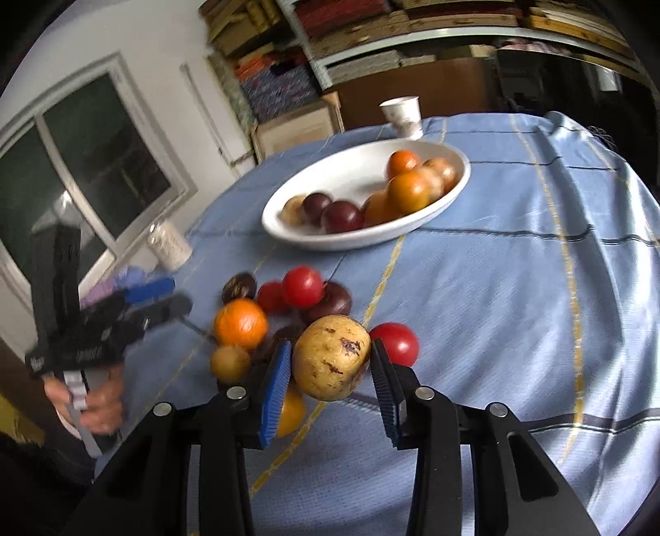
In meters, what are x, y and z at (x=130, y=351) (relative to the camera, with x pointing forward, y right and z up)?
(0.290, -0.311, -0.107)

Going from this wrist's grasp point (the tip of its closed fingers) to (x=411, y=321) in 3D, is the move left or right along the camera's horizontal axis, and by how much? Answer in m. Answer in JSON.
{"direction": "right", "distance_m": 0.055}

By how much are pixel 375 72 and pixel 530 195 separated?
4.129 feet

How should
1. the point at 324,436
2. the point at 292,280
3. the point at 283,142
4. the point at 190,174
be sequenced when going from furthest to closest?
the point at 283,142, the point at 190,174, the point at 292,280, the point at 324,436

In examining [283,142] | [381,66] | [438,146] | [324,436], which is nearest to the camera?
[324,436]

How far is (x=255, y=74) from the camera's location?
1.224 metres

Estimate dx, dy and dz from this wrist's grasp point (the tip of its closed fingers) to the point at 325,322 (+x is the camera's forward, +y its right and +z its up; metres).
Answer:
(-0.007, -0.004, 0.017)

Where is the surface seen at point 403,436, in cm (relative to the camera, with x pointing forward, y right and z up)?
(6.5, 2.2, -4.7)

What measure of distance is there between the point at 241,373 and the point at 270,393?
0.081m

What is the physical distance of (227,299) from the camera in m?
0.246

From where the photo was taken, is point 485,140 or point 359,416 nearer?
point 359,416

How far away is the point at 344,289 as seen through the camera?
19.4cm

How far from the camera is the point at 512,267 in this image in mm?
163

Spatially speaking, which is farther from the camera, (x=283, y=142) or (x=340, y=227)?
(x=283, y=142)

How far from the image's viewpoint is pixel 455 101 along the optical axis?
880 millimetres

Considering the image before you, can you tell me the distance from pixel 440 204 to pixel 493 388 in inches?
5.82

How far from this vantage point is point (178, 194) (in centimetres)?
127.1

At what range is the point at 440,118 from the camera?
45.2cm

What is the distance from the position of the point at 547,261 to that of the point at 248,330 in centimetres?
24.8

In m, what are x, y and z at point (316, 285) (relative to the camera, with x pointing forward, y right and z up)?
(0.174, -0.011, -0.003)

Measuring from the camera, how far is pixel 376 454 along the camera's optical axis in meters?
0.116

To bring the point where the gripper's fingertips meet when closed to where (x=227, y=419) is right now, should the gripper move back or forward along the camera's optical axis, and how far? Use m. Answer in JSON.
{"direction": "back", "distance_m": 0.066}

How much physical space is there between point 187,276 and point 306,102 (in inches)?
56.59

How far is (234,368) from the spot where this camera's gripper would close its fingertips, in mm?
68

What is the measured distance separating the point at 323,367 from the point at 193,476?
148 mm

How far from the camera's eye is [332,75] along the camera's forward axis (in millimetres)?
1078

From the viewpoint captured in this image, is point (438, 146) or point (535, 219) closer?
point (535, 219)
